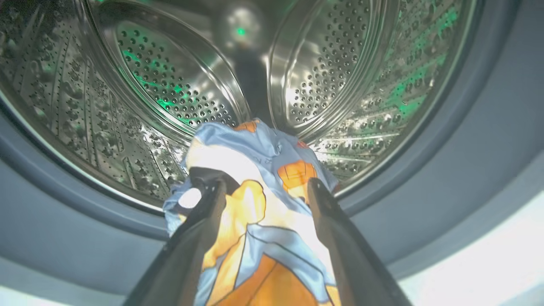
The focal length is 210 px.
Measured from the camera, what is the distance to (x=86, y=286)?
122 mm

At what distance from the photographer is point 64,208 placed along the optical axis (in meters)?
0.143

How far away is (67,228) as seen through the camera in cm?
13.8

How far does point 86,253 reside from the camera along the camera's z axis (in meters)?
0.136

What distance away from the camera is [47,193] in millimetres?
137

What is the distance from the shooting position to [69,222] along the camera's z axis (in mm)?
140

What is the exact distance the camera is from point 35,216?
124 millimetres

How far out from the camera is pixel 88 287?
0.404ft
